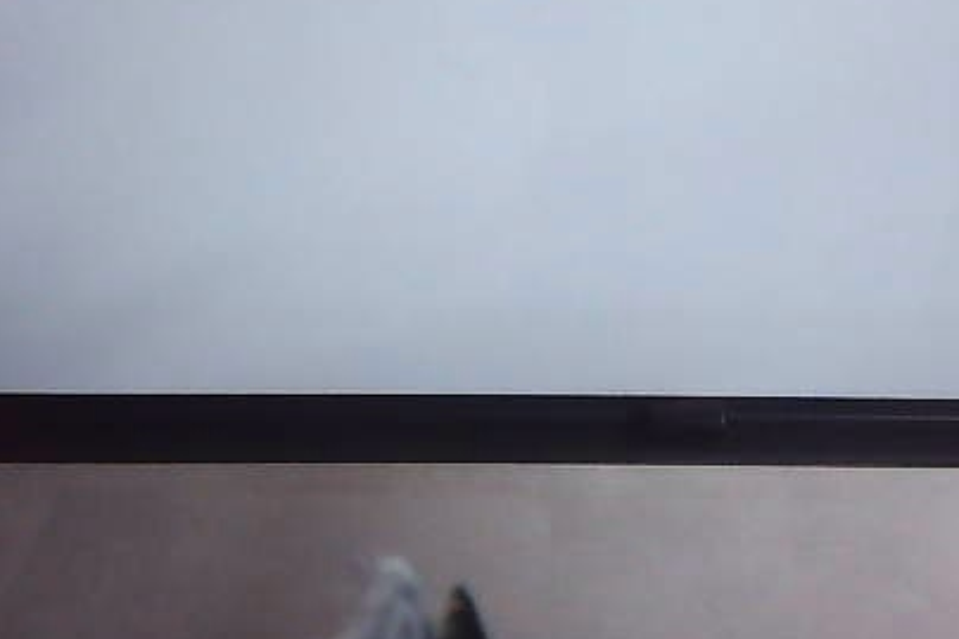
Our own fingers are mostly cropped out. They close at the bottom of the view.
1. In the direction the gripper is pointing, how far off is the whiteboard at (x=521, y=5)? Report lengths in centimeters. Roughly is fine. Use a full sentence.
To be level with the whiteboard at (x=521, y=5), the gripper must still advance 31 centimeters.
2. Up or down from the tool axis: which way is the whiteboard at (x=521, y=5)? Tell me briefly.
Move the gripper down.
